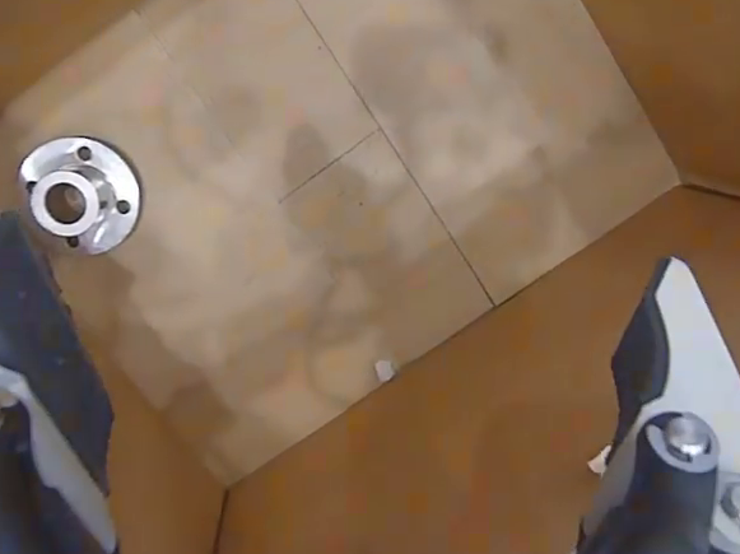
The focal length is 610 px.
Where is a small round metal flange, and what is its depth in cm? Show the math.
Pixel: (80, 187)
Opposite edges: (38, 148), (126, 236)
Span in pixels = sqrt((126 - 38)^2 + (236 - 148)^2) = 124 px
Real span ≈ 5.8 cm
Depth = focal length * real span / span in pixels = 610 * 5.8 / 124 = 28.5 cm
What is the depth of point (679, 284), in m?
0.112
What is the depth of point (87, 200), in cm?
28.7
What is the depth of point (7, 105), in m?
0.275
